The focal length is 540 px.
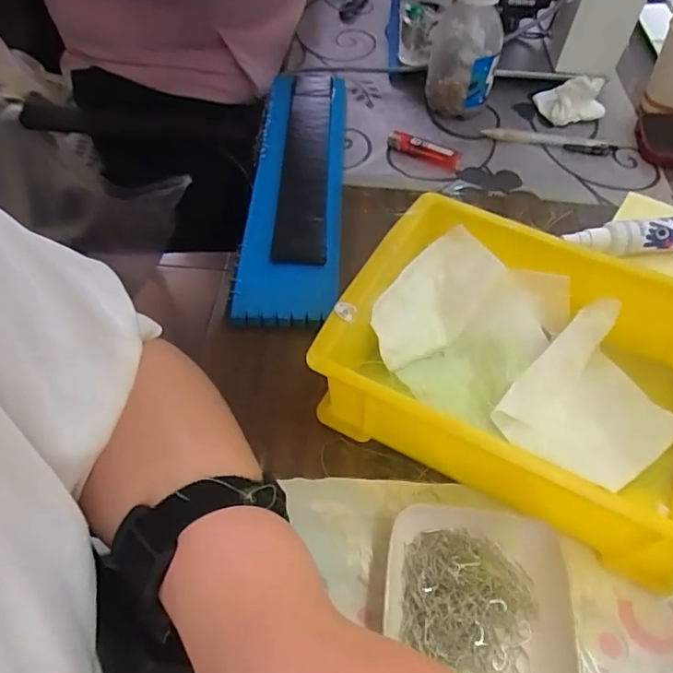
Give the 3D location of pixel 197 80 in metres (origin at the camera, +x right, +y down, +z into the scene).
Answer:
(-0.172, -0.317, 0.670)

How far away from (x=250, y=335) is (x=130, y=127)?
0.418 meters

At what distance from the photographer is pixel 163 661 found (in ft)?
0.783

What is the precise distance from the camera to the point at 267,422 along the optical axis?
1.178 ft

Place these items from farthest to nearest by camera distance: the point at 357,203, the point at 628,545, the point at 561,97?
the point at 561,97 → the point at 357,203 → the point at 628,545

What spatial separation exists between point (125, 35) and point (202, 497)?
0.587m

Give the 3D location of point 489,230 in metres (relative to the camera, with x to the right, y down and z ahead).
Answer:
(0.110, -0.075, 0.383)

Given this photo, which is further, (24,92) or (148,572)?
(24,92)

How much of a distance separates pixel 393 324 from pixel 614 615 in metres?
0.212

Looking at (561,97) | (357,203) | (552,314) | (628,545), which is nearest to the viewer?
(628,545)

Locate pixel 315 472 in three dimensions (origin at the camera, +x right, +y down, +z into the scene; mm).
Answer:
(-13, 87, 343)

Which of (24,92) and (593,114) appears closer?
(593,114)

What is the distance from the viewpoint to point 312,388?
14.52 inches

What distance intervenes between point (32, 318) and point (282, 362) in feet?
0.579

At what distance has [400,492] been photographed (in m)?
0.335

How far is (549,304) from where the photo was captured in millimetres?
383

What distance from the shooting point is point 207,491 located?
0.813ft

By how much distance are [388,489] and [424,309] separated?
13.0cm

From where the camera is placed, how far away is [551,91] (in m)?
0.583

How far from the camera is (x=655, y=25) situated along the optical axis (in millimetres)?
714

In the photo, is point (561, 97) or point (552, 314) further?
point (561, 97)

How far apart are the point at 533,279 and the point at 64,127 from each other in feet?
1.948

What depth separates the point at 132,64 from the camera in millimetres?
652
